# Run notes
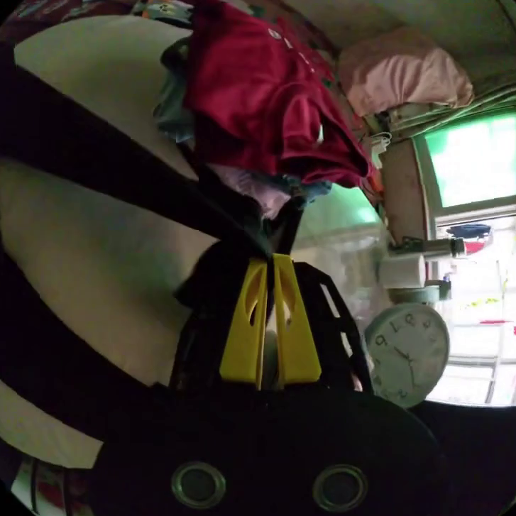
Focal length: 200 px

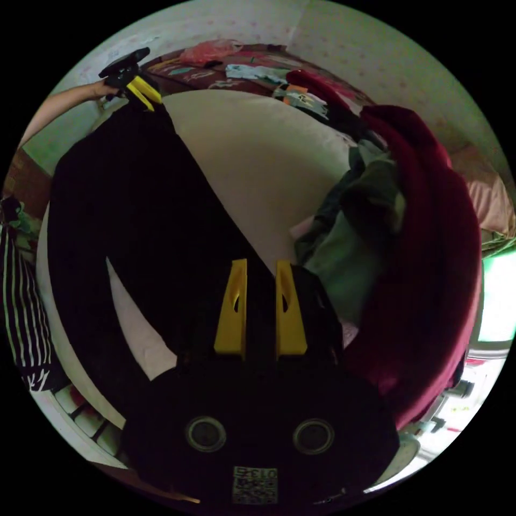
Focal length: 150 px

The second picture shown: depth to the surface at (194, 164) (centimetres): 32.0
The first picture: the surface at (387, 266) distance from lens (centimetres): 64.2
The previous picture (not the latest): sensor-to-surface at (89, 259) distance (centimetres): 25.2
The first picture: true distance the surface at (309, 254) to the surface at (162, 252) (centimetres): 31.1
